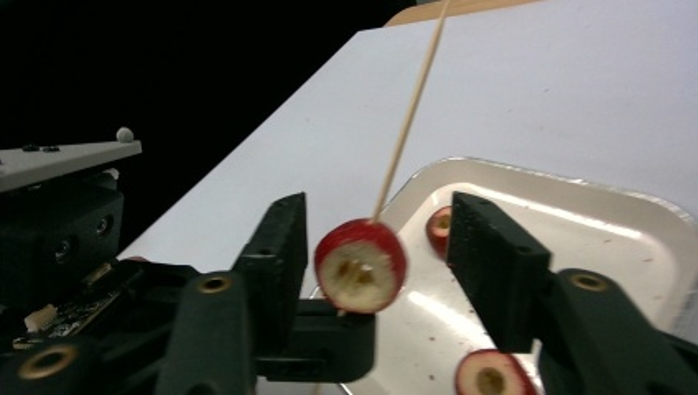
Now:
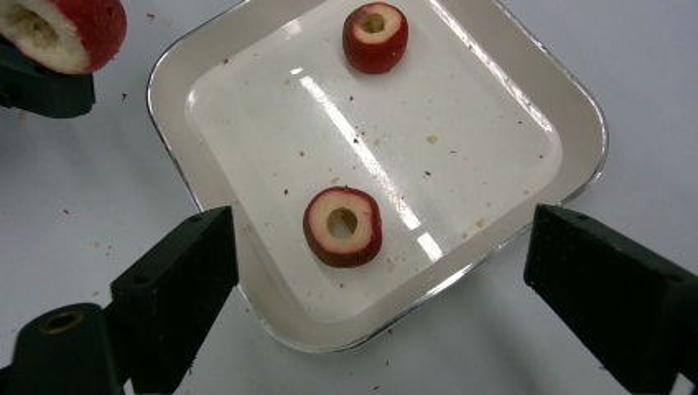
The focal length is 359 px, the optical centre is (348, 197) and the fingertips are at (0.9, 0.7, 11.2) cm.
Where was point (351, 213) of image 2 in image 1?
[494, 371]
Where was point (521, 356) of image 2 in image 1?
out of view
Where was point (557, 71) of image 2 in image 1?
[606, 192]
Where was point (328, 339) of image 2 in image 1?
out of view
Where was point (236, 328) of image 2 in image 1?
out of view
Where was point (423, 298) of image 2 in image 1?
out of view
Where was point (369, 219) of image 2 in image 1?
[513, 370]
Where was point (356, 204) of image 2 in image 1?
[495, 360]
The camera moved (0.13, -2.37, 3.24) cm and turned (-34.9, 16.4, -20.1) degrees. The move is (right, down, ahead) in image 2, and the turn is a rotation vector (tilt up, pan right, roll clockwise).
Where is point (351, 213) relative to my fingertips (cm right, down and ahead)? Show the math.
In image 1: (494, 371)
Lens distortion: small
Without the rotation = (494, 371) rotated by (34.9, -16.4, 20.1) degrees = (353, 156)
Shift in y = 156 - 213 = -57 px
Pixels from centre = 156 - 197 = -41 px
Depth = (focal length × move down - pixels from centre × move ahead) / shift = (359 × (-2.37) - (-41) × 3.24) / (-57) = (-850.83 - (-132.84)) / (-57) = -717.99 / (-57) = 12.6 cm
Right of the camera = (x - centre x) × depth / focal length = (351 - 348) × 12.6 / 359 = 0.1 cm
Down from the camera = (y - centre y) × depth / focal length = (213 - 197) × 12.6 / 359 = 0.6 cm
Offset = (right, down, depth) - fingertips = (0.1, 0.6, 12.6) - (0.9, 0.7, 11.2) = (-0.8, -0.1, 1.4) cm
Would the fingertips close on that exact spot? maybe
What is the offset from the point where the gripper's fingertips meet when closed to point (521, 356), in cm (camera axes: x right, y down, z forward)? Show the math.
In image 1: out of view, so can't triangulate
Estimated depth ≈ 13.2 cm
Right of the camera = (x - centre x) × depth / focal length = (521 - 348) × 13.2 / 359 = 6.4 cm
Down from the camera = (y - centre y) × depth / focal length = (356 - 197) × 13.2 / 359 = 5.8 cm
Offset = (right, down, depth) - fingertips = (6.4, 5.8, 13.2) - (0.9, 0.7, 11.2) = (5.5, 5.1, 2.0) cm
Would the fingertips close on that exact spot? no
